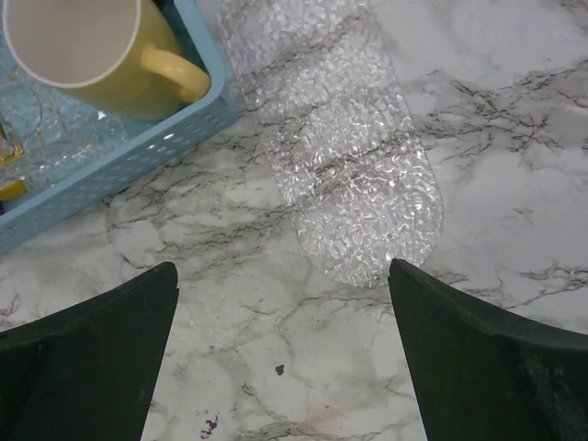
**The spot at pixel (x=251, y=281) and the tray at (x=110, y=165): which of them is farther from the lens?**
the spot at pixel (x=251, y=281)

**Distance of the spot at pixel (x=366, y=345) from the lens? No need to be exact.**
29 cm

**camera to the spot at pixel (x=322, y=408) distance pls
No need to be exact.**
30 cm

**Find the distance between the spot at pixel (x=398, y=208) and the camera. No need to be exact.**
29 cm

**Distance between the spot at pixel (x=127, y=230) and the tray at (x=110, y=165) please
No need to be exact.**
8 cm

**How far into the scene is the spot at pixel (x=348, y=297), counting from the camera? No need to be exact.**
29 cm

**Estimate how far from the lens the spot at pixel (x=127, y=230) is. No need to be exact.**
31 cm

